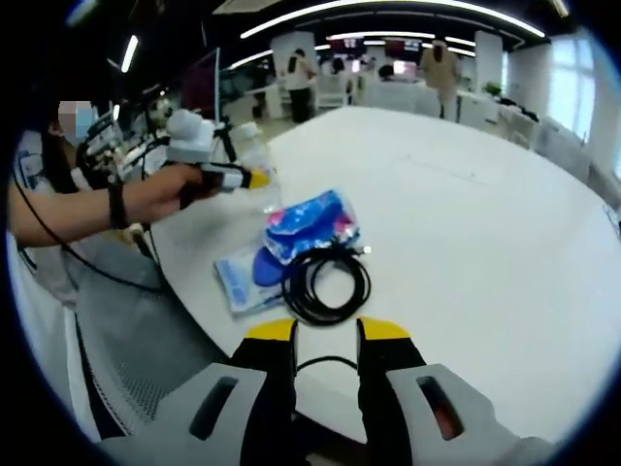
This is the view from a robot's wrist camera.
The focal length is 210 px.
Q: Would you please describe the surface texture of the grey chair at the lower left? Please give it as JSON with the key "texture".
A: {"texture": "mesh"}
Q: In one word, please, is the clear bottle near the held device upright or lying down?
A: Upright
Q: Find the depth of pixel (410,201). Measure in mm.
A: 374 millimeters
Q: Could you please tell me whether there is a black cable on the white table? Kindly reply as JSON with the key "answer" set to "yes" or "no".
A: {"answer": "yes"}
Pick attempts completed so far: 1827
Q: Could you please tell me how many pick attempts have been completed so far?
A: 1827 pick attempts
